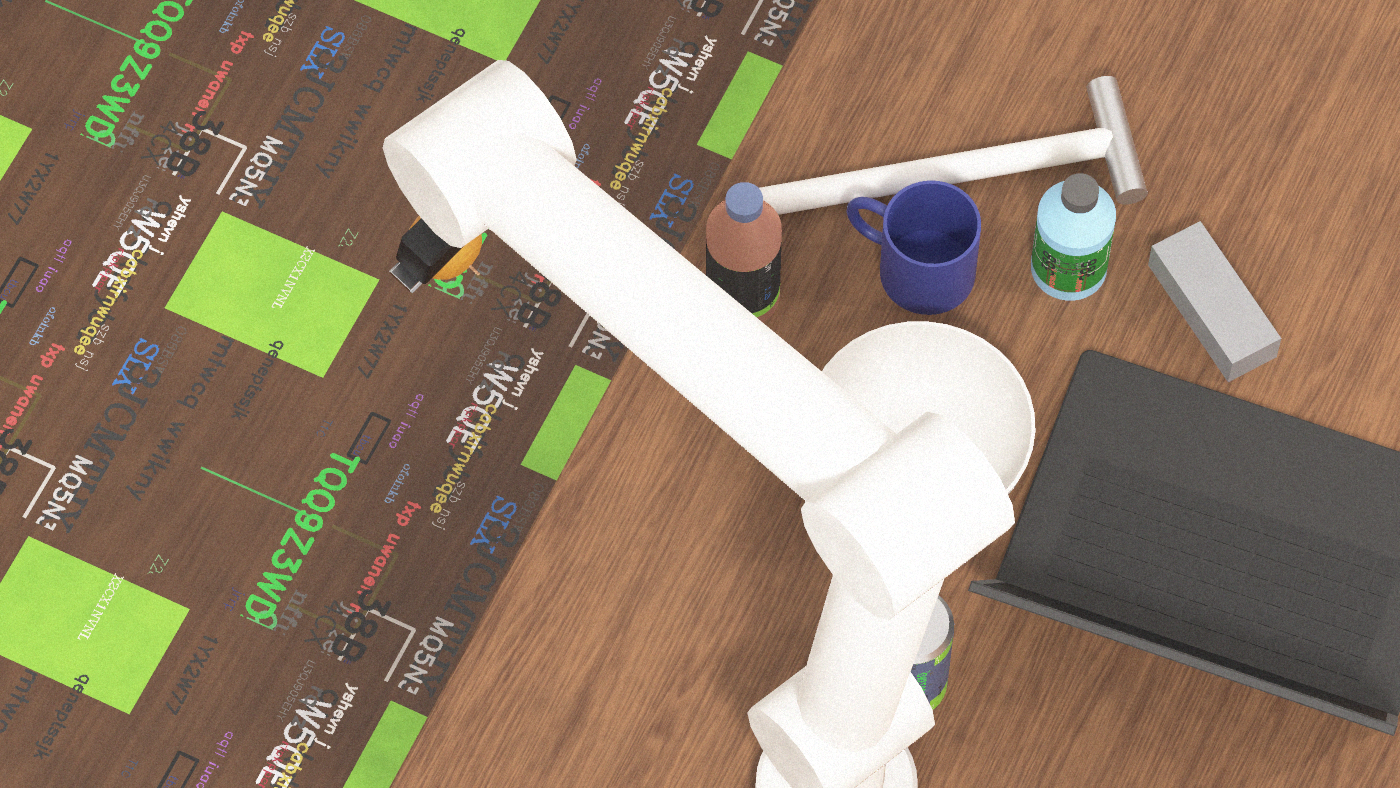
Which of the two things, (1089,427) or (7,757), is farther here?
(7,757)

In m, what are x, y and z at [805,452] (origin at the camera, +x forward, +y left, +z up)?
(3.097, -0.070, -0.039)

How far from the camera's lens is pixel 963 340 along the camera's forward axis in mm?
3773

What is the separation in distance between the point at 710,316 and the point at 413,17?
1.55 m

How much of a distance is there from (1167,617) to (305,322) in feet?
3.72

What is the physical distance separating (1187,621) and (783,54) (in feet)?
3.67

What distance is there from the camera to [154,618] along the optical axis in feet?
14.38

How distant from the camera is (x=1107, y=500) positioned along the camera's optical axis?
12.324 ft

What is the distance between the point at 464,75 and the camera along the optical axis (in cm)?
463.9

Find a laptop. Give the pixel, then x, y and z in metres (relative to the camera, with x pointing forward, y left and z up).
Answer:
[1216,539], at (3.741, -0.417, -0.117)

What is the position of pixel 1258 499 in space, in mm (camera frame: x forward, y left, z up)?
(3758, -453, -85)

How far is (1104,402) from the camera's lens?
12.454 ft

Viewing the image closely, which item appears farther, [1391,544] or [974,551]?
[1391,544]

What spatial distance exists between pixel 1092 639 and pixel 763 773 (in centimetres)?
29.6

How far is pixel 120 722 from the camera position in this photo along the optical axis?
4.34 meters

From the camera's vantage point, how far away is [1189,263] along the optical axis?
12.553 feet

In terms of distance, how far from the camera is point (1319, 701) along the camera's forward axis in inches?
137.02

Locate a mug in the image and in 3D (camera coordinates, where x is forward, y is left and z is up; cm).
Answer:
(924, 245), at (386.8, -18.7, 12.4)

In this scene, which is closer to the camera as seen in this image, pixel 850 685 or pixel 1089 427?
pixel 850 685
